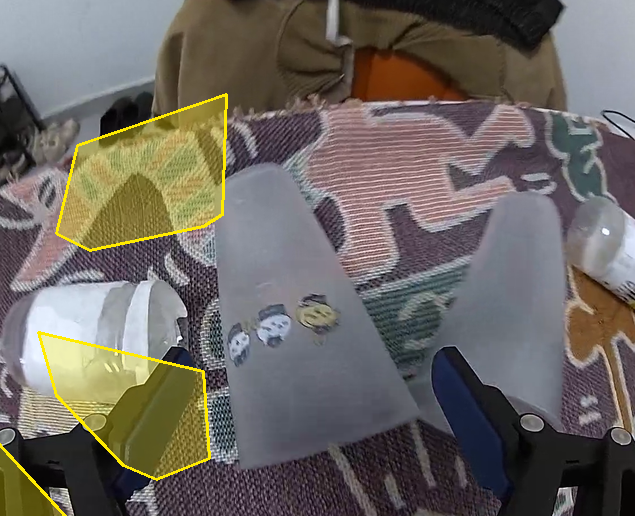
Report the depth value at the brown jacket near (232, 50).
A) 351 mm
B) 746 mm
A)
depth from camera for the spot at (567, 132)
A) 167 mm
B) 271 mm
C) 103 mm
B)
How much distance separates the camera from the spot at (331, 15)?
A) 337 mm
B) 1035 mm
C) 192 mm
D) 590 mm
A)
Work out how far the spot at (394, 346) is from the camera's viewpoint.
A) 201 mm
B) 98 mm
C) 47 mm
A)
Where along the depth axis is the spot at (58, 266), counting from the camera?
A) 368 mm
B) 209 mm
B)
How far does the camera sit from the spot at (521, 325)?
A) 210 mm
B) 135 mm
B)
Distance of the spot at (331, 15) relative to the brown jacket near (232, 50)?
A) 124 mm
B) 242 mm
A)
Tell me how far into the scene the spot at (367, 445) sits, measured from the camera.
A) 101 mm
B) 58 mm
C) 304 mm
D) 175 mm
D)
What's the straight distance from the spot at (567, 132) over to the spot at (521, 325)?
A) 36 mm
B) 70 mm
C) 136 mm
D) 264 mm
D)
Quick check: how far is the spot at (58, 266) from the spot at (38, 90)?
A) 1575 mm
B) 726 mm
A)
